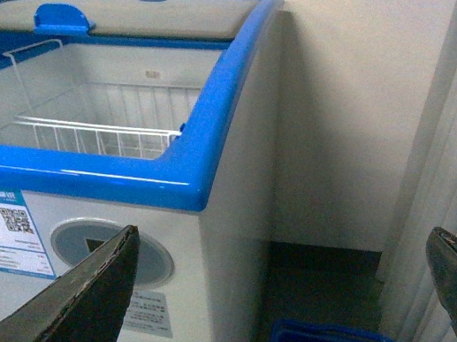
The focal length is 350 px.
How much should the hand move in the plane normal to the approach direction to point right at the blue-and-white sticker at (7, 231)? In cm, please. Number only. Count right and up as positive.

[-22.5, -14.0]

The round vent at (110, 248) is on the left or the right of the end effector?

left

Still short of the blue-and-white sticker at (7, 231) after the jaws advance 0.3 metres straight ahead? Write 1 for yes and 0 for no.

0

